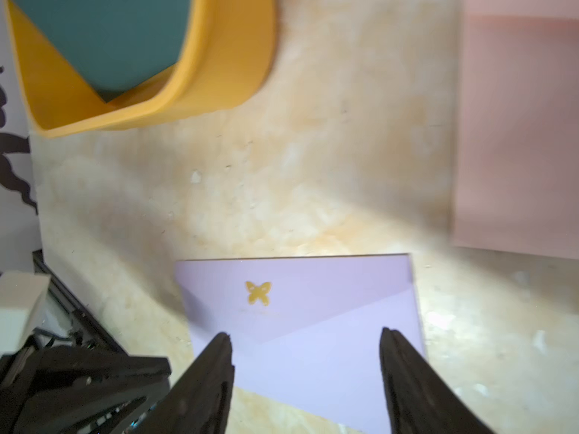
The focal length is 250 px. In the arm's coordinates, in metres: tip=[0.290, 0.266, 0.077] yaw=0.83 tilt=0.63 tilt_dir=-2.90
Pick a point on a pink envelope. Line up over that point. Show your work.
Pink envelope: at (565, 182)
Going straight down, the gripper lands at: (364, 279)
Gap right in the image ~ 0.082 m
Gap up in the image ~ 0.057 m
Image right, in the arm's axes = (cos(yaw), sin(yaw)) = (cos(0.83), sin(0.83)) = (0.675, 0.738)
Image up, in the arm's axes = (-sin(yaw), cos(yaw)) = (-0.738, 0.675)
Move = gap right * image right + gap up * image up = 0.082 * (0.675, 0.738) + 0.057 * (-0.738, 0.675) = (0.013, 0.099) m
New position = tip + move = (0.290, 0.266) + (0.013, 0.099) = (0.303, 0.365) m
Length of the move = sqrt(0.013**2 + 0.099**2) = 0.100 m
Lined up to begin with (within 0.02 m)? 0.100 >= 0.02, so no
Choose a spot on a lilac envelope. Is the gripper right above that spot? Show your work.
Lilac envelope: at (306, 341)
Going straight down, the gripper lands at: (364, 279)
Gap right in the image ~ -0.041 m
Gap up in the image ~ -0.054 m
Image right, in the arm's axes = (cos(yaw), sin(yaw)) = (cos(0.83), sin(0.83)) = (0.675, 0.738)
Image up, in the arm's axes = (-sin(yaw), cos(yaw)) = (-0.738, 0.675)
Move = gap right * image right + gap up * image up = -0.041 * (0.675, 0.738) + (-0.054) * (-0.738, 0.675) = (0.012, -0.067) m
New position = tip + move = (0.290, 0.266) + (0.012, -0.067) = (0.302, 0.199) m
Length of the move = sqrt(0.012**2 + (-0.067)**2) = 0.068 m
Lined up (within 0.02 m)? 0.068 >= 0.02, so no
